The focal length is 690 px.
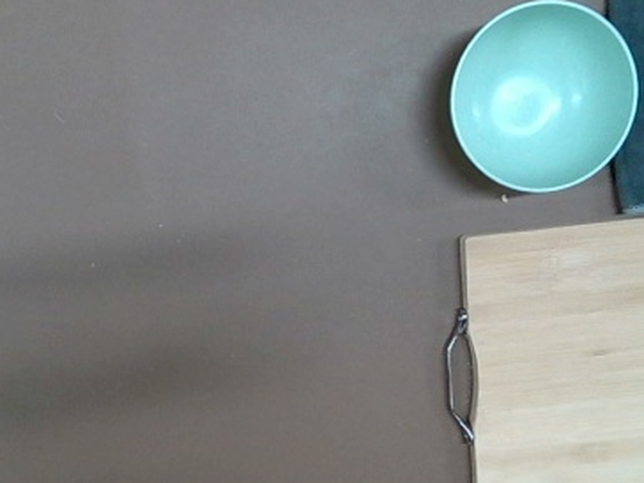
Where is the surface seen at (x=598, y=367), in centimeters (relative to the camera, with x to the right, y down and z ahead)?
(22.5, 10.4, 57.3)

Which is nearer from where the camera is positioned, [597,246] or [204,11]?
[204,11]

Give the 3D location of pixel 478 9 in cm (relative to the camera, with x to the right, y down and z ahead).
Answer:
(11.8, -17.6, 54.3)

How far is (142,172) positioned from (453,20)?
268 mm

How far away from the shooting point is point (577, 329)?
0.568 meters

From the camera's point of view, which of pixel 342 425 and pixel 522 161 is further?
pixel 342 425

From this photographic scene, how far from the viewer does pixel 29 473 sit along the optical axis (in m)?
0.561

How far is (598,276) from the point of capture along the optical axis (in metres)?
0.565

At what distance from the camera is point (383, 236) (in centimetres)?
55.9

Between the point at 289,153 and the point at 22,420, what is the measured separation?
31.8 centimetres

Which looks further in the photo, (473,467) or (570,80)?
(473,467)

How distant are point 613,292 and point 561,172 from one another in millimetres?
116

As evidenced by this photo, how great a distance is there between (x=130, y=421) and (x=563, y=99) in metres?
0.432

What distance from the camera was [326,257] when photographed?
0.557 m

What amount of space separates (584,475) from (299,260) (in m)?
0.301

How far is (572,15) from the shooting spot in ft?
1.662

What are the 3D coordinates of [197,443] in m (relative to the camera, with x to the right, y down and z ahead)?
(-0.106, 0.172, 0.568)

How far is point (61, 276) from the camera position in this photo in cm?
54.3

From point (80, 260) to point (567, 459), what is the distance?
436mm

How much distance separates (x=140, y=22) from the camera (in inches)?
20.67

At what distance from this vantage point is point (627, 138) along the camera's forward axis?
0.560m
